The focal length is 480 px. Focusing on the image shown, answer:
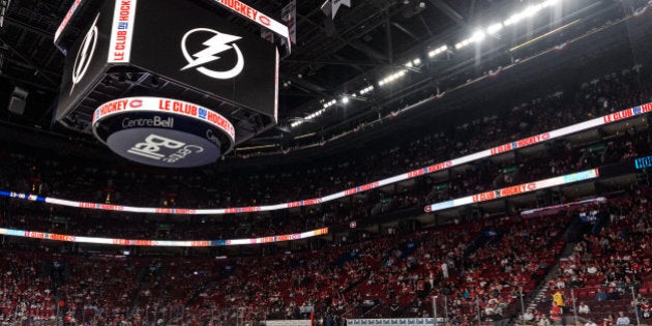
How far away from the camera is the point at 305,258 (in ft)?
137

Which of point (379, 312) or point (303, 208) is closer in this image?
point (379, 312)

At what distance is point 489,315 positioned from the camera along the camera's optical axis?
51.4 ft

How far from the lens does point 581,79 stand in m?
33.5

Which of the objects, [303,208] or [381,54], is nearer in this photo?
[381,54]

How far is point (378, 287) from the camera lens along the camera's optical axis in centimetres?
2970

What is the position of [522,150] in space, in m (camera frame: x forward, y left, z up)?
(34.31, -14.02, 0.89)

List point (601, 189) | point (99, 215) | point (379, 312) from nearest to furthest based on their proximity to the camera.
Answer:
point (379, 312) → point (601, 189) → point (99, 215)

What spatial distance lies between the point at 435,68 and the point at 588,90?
11822 millimetres

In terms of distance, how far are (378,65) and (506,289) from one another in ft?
42.0

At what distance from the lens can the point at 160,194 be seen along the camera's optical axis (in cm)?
4947

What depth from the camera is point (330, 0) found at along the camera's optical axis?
16453mm

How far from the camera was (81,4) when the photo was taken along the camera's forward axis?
12906 mm

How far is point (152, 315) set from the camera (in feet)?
88.4

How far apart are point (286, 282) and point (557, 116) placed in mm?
23038

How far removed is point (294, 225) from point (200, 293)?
1030cm

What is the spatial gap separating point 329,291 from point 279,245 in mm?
16398

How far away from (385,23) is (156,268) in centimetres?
3266

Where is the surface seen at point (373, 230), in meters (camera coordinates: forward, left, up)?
(42.28, -4.15, -5.93)

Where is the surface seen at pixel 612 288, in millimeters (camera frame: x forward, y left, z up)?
(14016, -8356, -3657)

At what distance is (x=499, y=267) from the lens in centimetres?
2542

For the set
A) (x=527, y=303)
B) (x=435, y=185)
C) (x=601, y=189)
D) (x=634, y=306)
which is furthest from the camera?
(x=435, y=185)

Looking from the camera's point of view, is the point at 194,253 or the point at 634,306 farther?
the point at 194,253
